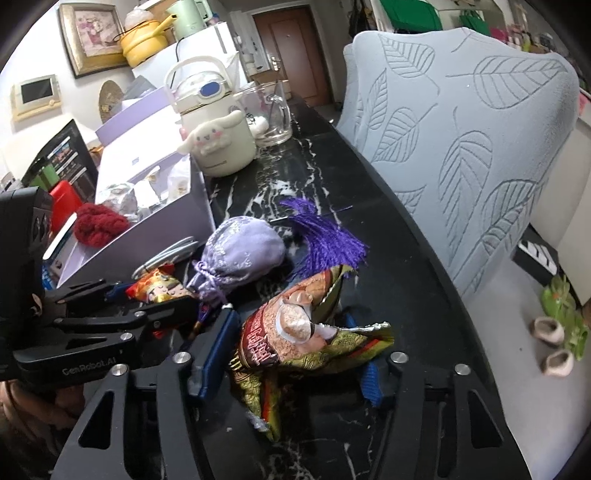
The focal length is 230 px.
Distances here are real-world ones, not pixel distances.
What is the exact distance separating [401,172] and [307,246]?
24.4 cm

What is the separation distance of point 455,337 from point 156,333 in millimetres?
197

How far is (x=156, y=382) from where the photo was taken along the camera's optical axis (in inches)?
2.45

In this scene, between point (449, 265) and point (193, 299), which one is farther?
point (449, 265)

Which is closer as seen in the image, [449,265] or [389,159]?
[449,265]

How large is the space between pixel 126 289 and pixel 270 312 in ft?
0.49

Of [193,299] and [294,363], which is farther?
[193,299]

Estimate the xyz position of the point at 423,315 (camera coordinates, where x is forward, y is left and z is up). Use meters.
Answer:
(0.123, -0.084, -0.040)

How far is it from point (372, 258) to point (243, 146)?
0.24 metres

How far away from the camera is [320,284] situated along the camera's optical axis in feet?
0.34

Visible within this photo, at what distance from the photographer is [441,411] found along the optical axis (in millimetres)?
53

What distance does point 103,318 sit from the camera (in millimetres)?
98

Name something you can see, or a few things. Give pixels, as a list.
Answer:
- glass mug (270, 115)

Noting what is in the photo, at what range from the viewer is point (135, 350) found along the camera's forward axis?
0.290 feet

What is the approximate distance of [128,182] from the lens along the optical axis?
1.008 ft

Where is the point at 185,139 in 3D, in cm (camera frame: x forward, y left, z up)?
(25.2, 13.9, 15.0)

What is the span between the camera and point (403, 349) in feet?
0.37

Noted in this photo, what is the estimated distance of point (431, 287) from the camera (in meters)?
0.13
